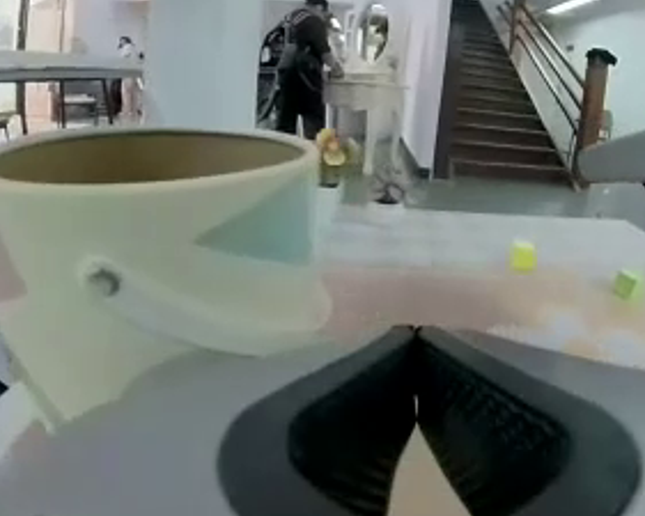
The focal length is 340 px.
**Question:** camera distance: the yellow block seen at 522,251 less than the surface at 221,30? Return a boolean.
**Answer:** true

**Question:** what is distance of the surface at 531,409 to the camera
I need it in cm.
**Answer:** about 6.4 centimetres

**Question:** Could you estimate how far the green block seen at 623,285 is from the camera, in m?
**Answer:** about 0.335 metres

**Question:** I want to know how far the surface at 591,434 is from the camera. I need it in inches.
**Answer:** about 2.1 inches

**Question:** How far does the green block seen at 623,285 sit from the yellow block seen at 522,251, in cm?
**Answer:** about 14.0 centimetres

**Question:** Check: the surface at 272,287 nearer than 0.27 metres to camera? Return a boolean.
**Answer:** true

